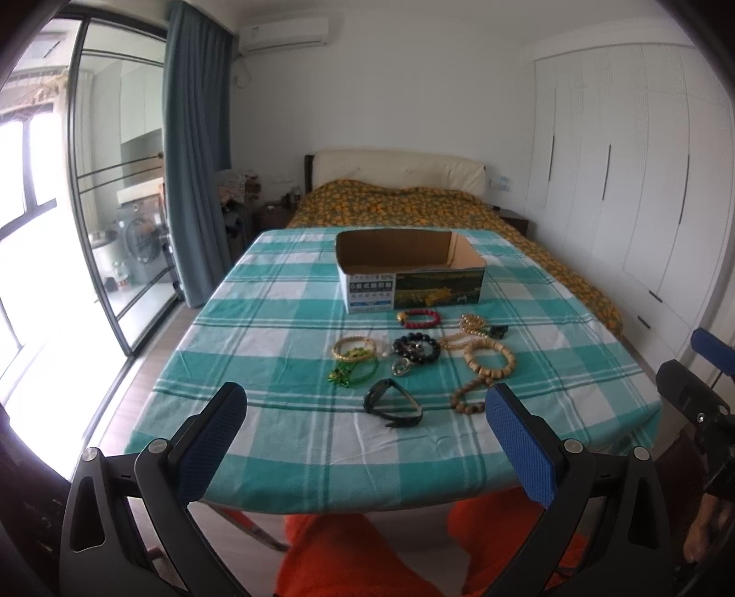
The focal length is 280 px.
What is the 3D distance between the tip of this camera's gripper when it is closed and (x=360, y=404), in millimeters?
242

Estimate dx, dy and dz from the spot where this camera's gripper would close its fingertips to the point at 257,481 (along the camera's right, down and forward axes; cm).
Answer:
(-11.6, 15.8, 11.9)

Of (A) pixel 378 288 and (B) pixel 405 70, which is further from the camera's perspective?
(B) pixel 405 70

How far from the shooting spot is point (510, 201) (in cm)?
273.6

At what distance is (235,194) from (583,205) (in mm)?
3076

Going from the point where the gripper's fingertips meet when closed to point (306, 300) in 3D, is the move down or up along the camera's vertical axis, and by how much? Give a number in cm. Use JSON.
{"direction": "up", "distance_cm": 4.3}

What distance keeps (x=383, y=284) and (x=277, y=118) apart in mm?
2598

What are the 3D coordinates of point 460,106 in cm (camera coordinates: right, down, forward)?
(95.4, -196.0, 219.8)

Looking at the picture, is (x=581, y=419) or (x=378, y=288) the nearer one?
(x=581, y=419)

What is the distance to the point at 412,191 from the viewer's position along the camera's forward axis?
2.383 m

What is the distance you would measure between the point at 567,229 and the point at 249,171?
10.126ft

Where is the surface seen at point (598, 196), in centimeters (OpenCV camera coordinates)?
(193.2, -89.5, 162.3)

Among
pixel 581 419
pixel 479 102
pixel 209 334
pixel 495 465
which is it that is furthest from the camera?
pixel 479 102

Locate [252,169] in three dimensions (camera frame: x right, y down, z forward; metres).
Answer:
(-1.125, -1.361, 2.471)

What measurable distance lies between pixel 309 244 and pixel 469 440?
0.718 m

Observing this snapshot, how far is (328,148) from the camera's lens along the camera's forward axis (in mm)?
2406

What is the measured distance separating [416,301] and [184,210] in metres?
1.792

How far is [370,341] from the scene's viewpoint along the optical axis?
457 mm

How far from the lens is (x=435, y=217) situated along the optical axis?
2.197 metres

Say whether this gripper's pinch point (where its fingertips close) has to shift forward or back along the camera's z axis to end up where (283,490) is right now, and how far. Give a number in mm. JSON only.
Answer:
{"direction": "forward", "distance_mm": 114}

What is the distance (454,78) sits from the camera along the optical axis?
2032 millimetres

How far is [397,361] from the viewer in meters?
0.409

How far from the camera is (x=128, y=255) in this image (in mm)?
2004

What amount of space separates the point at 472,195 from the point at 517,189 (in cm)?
71.7

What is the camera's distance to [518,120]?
2.240 meters

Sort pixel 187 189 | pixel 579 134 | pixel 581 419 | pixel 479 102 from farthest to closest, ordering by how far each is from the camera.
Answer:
pixel 479 102 → pixel 579 134 → pixel 187 189 → pixel 581 419

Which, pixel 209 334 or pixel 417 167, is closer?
pixel 209 334
